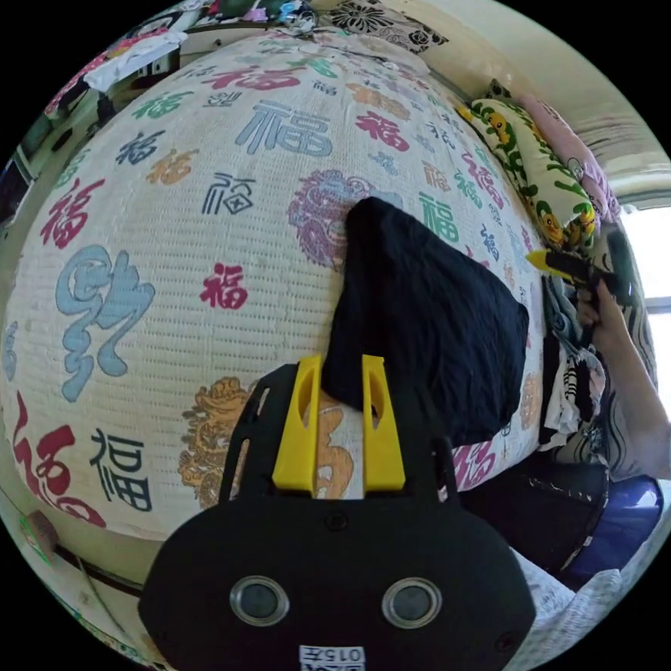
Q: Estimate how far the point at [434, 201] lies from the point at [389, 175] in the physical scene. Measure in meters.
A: 0.093
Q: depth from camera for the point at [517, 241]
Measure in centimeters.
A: 46.1
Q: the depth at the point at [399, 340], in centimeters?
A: 22.7
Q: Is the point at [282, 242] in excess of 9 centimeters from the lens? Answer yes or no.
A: Yes.
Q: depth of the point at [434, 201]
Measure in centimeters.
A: 30.4
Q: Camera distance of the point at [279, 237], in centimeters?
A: 19.9
